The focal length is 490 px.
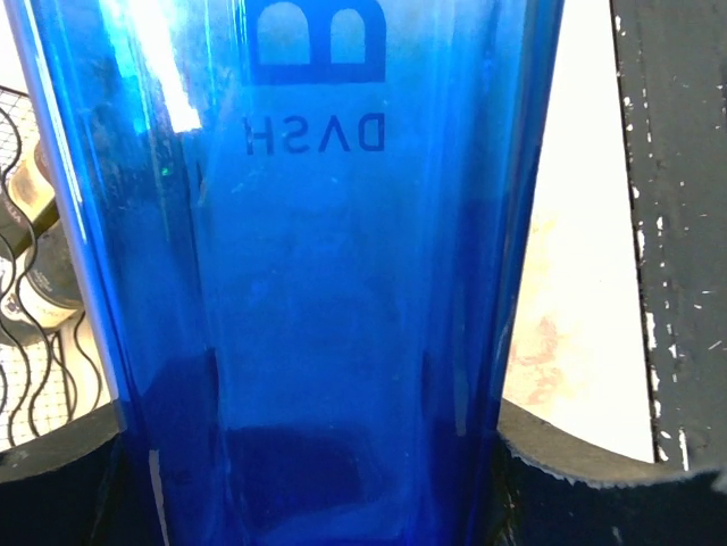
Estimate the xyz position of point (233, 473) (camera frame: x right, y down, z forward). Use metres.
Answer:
(-0.020, 0.031, 0.075)

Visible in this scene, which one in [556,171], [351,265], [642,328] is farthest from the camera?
[556,171]

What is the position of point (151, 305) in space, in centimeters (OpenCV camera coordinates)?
(-2.8, 0.4, 6.4)

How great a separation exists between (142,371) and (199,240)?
2.1 centimetres

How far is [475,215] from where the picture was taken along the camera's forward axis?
6.4cm

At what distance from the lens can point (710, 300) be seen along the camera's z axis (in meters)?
0.226

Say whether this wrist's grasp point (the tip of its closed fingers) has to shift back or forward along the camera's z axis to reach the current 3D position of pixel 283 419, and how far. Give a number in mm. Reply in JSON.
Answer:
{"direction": "back", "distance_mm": 75}

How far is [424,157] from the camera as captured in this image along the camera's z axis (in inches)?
2.40

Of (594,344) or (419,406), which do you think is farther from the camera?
(594,344)

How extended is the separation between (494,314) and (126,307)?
5.1 centimetres

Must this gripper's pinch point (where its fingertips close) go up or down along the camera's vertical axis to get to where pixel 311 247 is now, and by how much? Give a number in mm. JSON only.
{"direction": "up", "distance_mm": 29}

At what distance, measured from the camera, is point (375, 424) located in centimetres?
7.4

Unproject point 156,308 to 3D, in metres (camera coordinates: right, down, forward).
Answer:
(-0.028, 0.005, 0.065)

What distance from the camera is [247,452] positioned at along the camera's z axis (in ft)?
0.242

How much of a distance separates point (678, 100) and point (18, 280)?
0.505m

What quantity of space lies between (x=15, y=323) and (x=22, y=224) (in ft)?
0.314

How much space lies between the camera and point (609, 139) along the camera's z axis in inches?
10.12

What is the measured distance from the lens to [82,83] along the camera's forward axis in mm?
54

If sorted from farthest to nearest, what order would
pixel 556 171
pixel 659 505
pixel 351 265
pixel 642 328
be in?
pixel 556 171
pixel 642 328
pixel 351 265
pixel 659 505

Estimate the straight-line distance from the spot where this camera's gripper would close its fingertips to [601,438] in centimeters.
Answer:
17.8

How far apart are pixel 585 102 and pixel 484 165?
0.789 feet

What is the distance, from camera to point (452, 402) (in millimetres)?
74

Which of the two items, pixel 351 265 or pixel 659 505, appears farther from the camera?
pixel 351 265

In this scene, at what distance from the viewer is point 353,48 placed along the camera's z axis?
2.18 inches

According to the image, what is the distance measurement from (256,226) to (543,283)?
0.236 metres

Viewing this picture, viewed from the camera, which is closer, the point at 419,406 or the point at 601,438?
the point at 419,406

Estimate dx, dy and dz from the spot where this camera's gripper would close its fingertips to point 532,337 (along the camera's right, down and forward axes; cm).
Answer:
(10.6, 1.0, 12.4)
